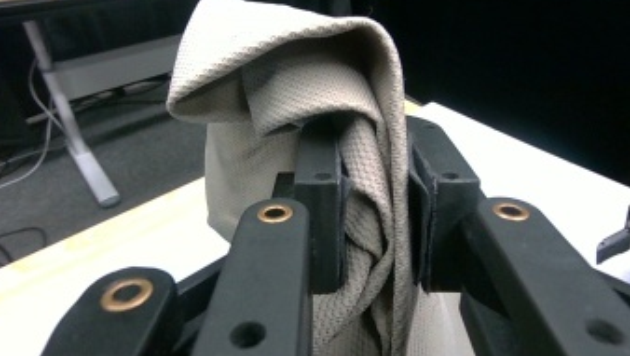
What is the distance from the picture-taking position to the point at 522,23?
3.214ft

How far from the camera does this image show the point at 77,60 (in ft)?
5.126

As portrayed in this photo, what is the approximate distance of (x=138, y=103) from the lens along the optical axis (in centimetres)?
216.1

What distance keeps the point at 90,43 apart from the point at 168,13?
40.0 centimetres

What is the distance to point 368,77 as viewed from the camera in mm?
98

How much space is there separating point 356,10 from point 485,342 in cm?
169.5

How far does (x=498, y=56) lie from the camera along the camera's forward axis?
3.526 feet

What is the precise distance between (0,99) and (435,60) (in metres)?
1.546

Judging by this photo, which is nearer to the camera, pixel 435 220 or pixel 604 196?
pixel 435 220

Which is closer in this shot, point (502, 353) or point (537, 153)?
point (502, 353)

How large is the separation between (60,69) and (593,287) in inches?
71.69

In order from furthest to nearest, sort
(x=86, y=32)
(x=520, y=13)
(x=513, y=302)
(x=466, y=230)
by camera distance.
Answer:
1. (x=86, y=32)
2. (x=520, y=13)
3. (x=466, y=230)
4. (x=513, y=302)

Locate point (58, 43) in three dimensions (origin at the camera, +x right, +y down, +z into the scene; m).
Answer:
(-1.079, -0.568, 1.751)

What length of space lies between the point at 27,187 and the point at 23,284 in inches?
56.46

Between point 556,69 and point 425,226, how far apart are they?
1.059 meters

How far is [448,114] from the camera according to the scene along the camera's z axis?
706 mm

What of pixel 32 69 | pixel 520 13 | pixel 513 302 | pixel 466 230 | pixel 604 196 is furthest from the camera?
pixel 32 69

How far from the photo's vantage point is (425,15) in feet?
4.225

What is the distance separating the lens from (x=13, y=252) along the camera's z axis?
1.367m

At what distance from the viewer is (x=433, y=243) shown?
0.084m

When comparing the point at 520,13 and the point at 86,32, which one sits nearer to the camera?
the point at 520,13

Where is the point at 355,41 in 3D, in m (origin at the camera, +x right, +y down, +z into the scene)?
(0.010, -0.033, 0.098)

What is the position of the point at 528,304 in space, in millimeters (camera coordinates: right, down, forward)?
(30, 18, 55)
